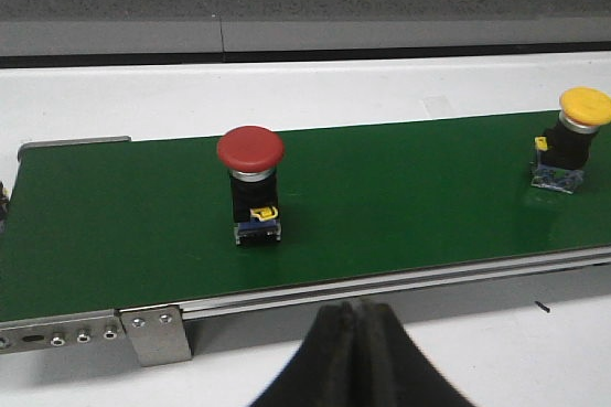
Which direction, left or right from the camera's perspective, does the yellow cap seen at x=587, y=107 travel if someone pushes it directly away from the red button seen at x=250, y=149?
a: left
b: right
b: right
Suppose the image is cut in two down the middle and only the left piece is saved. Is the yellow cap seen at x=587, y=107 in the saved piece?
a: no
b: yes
a: no
